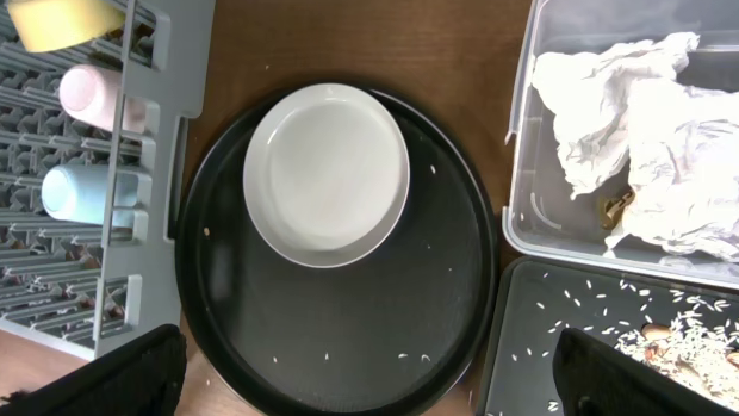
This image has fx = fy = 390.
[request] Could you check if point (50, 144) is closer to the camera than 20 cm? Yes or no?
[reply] no
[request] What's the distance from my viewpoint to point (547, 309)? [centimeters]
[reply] I'd say 34.1 cm.
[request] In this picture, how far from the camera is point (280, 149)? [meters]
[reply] The depth is 0.430 m.
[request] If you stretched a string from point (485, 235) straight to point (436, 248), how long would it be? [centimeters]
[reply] Roughly 4.9 cm in a straight line.
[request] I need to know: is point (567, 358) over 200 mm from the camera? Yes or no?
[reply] no
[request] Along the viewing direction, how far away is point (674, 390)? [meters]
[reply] I'd say 0.064 m.
